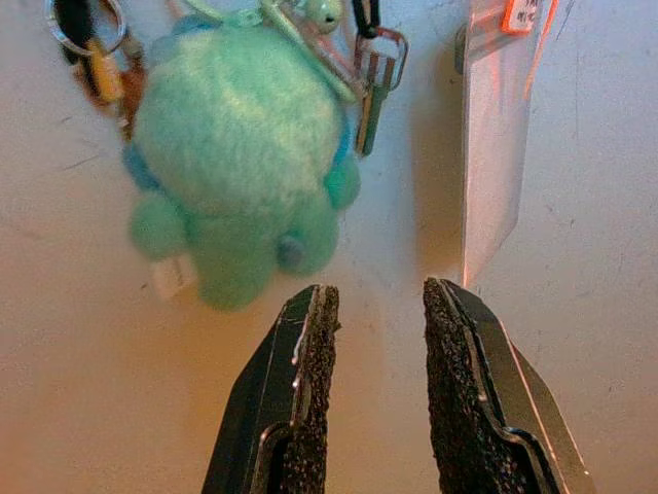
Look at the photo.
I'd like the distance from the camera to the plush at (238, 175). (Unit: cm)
11.5 centimetres
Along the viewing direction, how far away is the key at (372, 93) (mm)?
140 millimetres
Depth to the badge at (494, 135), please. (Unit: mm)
140 millimetres
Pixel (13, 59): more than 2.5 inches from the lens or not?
Yes
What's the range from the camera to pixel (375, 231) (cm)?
17.1 centimetres
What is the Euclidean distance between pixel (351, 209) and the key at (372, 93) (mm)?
44 millimetres
